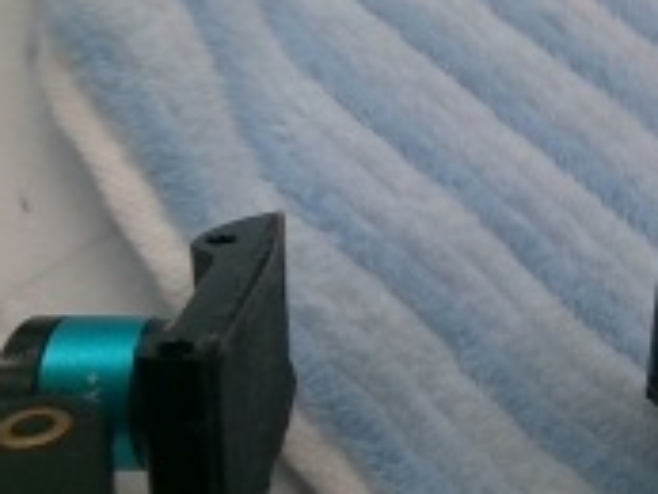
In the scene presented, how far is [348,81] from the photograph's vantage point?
14.5 cm

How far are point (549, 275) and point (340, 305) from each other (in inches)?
1.30

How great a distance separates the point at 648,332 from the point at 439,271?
0.107 ft

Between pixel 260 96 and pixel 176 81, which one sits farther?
pixel 260 96

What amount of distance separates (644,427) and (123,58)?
88 mm

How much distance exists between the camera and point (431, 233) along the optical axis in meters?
0.129

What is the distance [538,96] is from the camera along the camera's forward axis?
14.6cm

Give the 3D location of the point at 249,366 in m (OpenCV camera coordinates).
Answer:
(-0.007, 0.011, 0.079)

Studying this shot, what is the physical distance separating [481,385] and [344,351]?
0.78 inches

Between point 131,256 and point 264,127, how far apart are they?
0.034 m

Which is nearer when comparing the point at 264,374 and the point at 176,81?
the point at 264,374

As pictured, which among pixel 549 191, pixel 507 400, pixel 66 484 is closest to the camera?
pixel 66 484

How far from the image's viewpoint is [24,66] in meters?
0.144

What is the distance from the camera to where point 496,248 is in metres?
0.128

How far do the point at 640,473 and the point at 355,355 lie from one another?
0.042 meters

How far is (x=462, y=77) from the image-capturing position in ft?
0.484

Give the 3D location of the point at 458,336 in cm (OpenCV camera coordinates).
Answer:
(1.9, 1.3, 11.9)

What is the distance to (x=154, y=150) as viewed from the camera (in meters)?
0.109

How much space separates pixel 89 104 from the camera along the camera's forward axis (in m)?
0.111

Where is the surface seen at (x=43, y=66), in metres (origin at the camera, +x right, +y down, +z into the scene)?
(-0.039, -0.025, 0.117)

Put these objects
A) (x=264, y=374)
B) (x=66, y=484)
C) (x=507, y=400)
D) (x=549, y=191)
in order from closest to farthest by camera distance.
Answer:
(x=66, y=484) < (x=264, y=374) < (x=507, y=400) < (x=549, y=191)

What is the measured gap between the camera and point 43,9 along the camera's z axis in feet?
0.393
